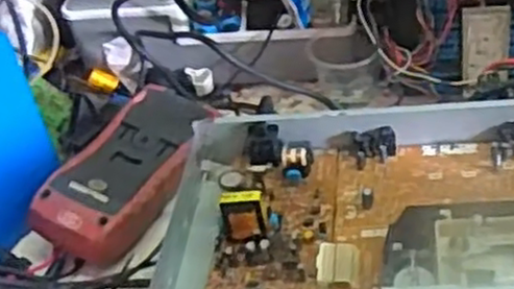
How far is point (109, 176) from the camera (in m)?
0.59
